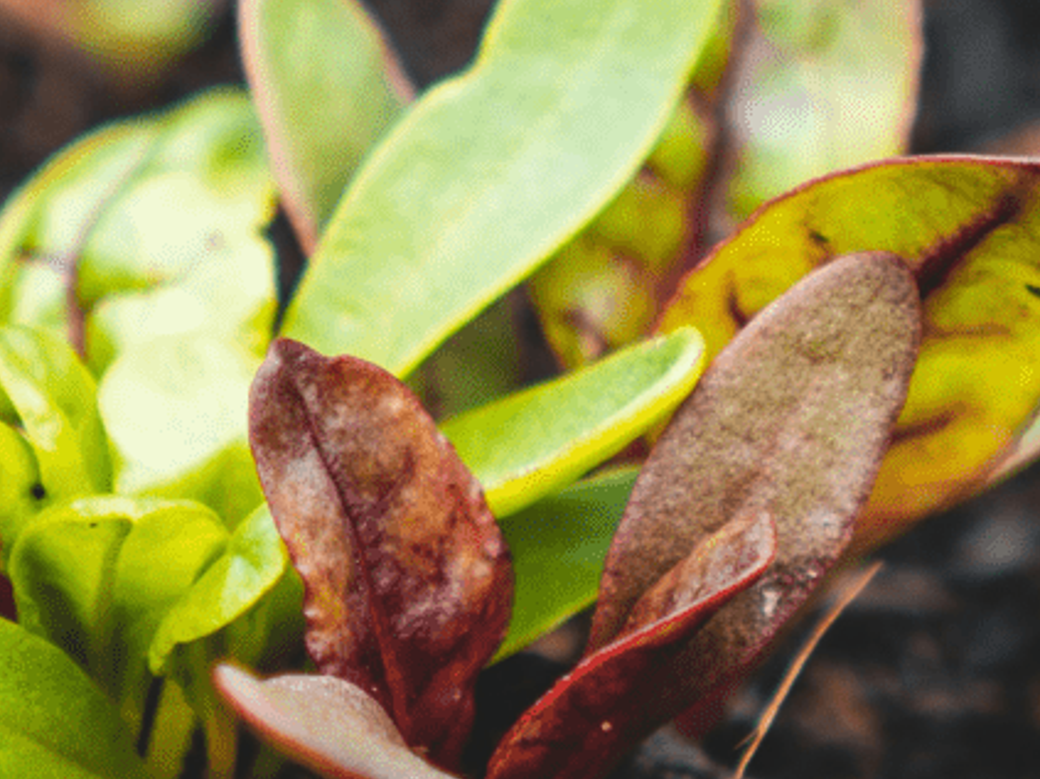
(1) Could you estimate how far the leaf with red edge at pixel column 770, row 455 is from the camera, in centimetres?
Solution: 8.7
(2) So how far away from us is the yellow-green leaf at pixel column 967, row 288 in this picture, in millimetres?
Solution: 92
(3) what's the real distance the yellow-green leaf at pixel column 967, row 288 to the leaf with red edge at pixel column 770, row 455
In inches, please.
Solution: 0.6
